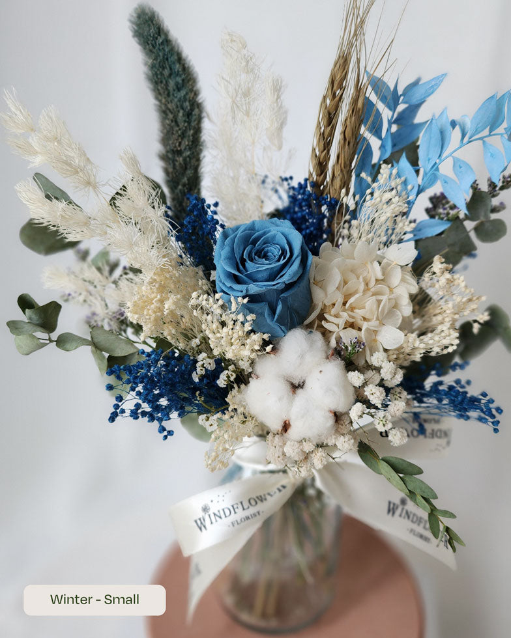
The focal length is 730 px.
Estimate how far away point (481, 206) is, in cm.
41.1
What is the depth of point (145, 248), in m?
0.36
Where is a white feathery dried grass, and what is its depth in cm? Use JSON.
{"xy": [245, 133], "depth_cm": 40.1}
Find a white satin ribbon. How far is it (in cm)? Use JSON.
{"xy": [274, 487], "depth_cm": 46.0}
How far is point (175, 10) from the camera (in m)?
0.56
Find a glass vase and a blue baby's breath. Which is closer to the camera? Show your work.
Glass vase: pixel (286, 566), depth ≈ 51.3 cm
Blue baby's breath: pixel (164, 388), depth ≈ 35.8 cm
Compare the depths: 35.8 < 51.3
Answer: blue baby's breath
